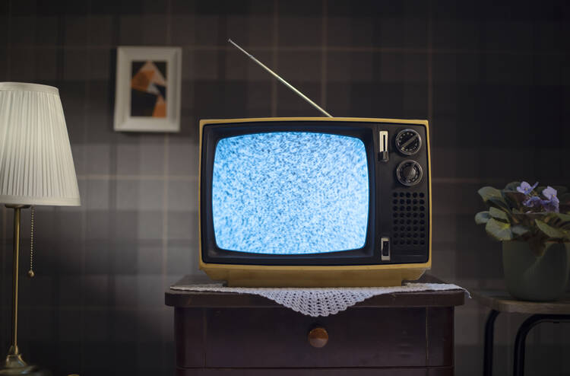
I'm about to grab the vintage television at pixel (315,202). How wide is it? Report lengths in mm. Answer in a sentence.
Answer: The real-world width of the vintage television at pixel (315,202) is close to 414mm.
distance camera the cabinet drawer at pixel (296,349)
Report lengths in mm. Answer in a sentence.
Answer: The z-distance from the camera to the cabinet drawer at pixel (296,349) is 1348mm.
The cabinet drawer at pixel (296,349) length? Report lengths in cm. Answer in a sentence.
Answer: The object referred to as the cabinet drawer at pixel (296,349) is roughly 37.9cm long.
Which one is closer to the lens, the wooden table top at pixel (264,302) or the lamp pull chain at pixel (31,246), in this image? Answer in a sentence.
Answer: The nearer to the camera, of the wooden table top at pixel (264,302) and the lamp pull chain at pixel (31,246), is the wooden table top.
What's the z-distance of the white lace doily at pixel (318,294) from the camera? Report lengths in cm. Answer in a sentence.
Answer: The depth of the white lace doily at pixel (318,294) is 134.0cm.
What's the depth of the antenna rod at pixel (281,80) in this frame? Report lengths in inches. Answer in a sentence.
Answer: The range from the camera to the antenna rod at pixel (281,80) is 62.0in.
